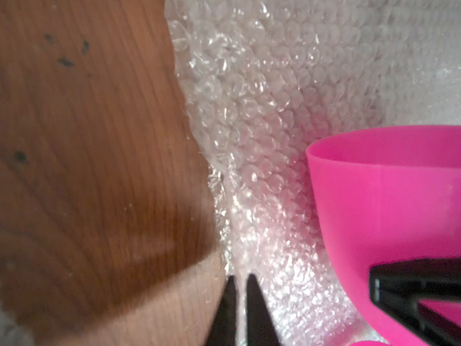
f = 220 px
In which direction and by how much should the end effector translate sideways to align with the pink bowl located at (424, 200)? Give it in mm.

57 mm to the right

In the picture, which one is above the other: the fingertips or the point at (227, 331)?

the fingertips

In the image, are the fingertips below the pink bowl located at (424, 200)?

yes

